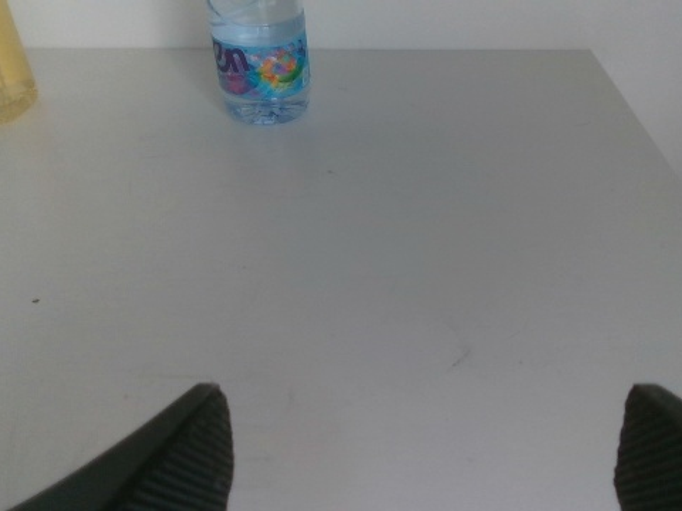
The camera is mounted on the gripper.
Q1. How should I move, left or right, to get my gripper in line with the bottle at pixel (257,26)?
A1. left

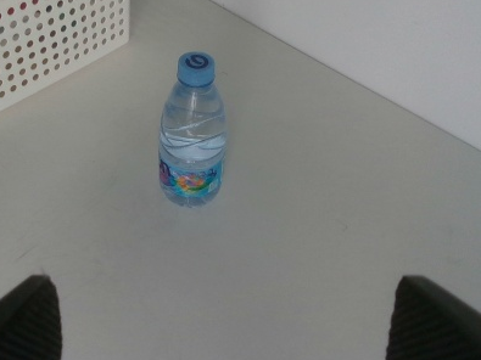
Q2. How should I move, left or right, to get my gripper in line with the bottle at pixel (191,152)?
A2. left

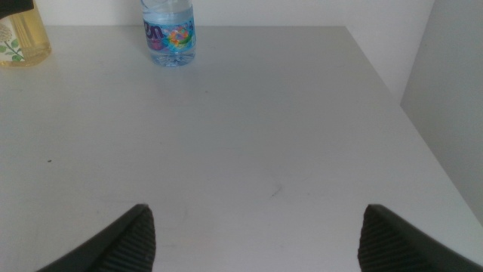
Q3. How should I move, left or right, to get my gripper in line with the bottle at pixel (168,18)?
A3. left

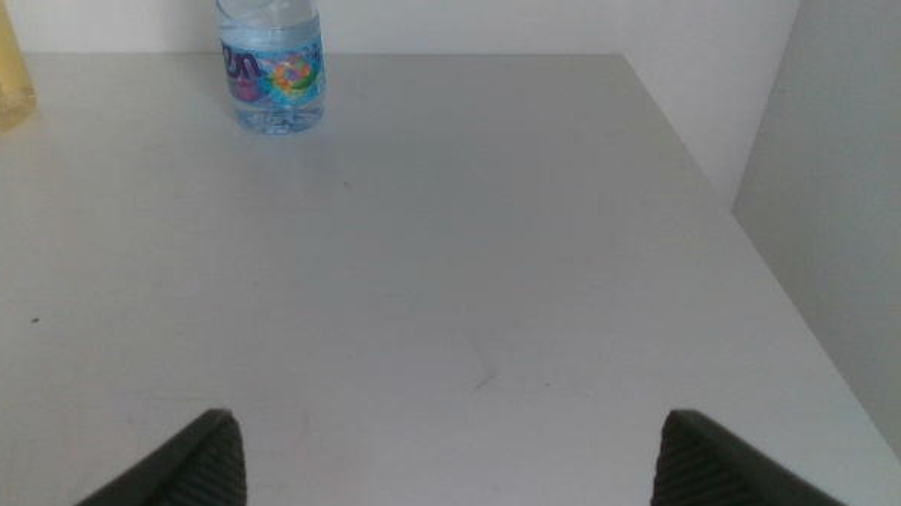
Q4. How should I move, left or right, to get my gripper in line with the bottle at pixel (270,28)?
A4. left

